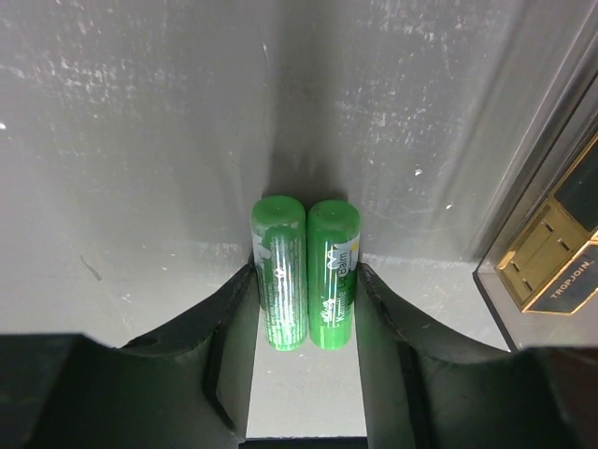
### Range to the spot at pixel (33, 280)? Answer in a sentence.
Its depth is about 0.146 m.

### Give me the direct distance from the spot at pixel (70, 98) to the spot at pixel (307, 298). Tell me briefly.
About 0.101 m, straight-line.

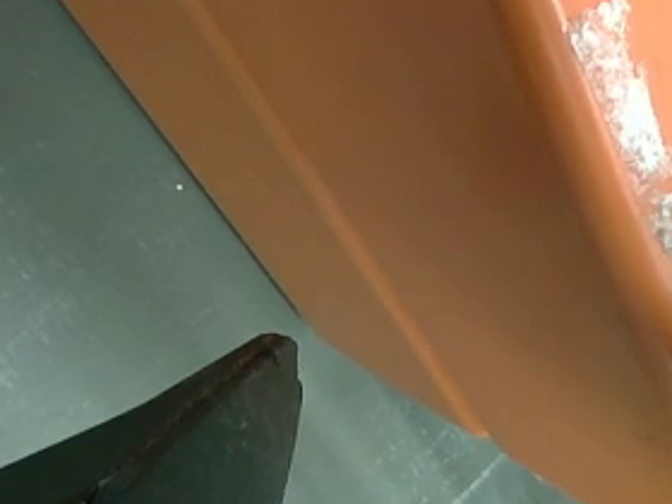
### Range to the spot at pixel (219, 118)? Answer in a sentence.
Its depth is about 0.172 m.

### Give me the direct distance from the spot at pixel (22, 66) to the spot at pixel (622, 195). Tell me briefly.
About 0.147 m, straight-line.

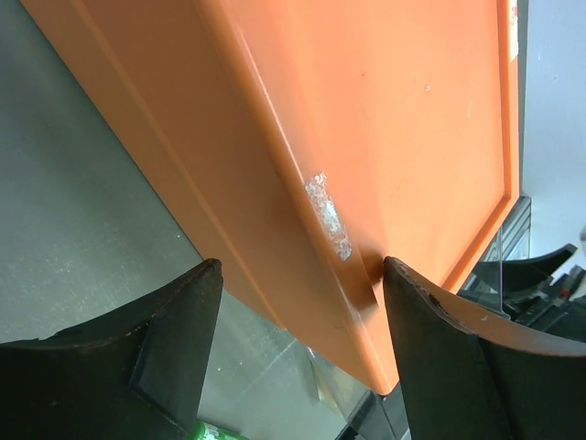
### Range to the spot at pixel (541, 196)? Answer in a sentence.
Its depth is about 0.736 m.

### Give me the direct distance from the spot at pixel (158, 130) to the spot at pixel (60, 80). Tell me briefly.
About 0.082 m, straight-line.

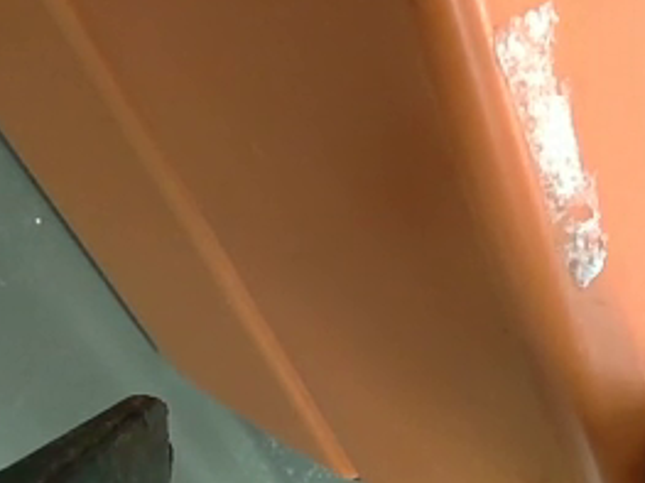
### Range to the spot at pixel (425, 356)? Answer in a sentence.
Its depth is about 0.129 m.

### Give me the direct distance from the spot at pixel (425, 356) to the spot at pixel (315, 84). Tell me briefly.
About 0.045 m, straight-line.

